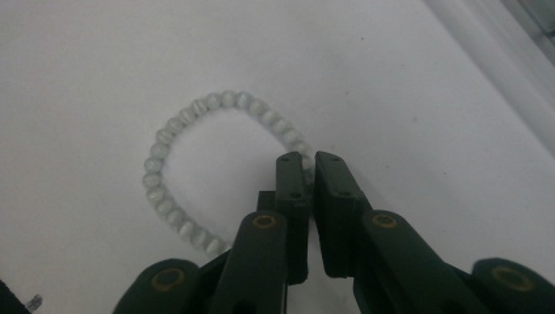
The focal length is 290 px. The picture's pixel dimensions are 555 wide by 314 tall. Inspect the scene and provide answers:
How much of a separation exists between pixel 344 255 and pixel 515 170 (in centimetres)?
9.2

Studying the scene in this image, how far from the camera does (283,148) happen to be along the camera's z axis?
0.367 feet

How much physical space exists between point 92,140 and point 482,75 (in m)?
0.159

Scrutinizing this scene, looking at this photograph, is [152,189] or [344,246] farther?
[152,189]

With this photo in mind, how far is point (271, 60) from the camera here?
11.3cm

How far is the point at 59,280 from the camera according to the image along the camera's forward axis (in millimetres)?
104

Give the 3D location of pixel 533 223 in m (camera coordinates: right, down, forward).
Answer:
(0.106, 0.027, 0.117)

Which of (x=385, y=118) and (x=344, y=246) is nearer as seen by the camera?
(x=344, y=246)

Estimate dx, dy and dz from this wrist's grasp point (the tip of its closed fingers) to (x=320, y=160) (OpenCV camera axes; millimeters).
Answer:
(4, -5, -24)

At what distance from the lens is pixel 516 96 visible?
118 millimetres

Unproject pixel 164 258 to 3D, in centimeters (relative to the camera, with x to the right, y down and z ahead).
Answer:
(-4.3, 3.8, 10.7)

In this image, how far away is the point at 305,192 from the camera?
76 mm

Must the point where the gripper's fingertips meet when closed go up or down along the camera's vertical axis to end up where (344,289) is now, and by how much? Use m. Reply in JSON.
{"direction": "down", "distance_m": 0.045}

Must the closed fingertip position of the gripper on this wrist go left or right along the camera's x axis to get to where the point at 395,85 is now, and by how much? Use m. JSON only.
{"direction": "right", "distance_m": 0.040}

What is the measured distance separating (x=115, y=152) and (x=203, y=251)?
0.165 ft

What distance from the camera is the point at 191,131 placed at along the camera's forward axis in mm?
110

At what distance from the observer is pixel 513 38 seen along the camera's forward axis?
0.119 metres

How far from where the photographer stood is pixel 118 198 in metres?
0.107

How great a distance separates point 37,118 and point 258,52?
3.44 inches

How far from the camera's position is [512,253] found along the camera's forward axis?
11.6cm

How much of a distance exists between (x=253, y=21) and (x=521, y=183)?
0.422 ft

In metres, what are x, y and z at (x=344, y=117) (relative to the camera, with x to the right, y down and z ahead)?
(0.027, -0.016, 0.114)

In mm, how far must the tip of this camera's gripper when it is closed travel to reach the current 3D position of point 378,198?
33

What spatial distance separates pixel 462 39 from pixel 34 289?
193mm
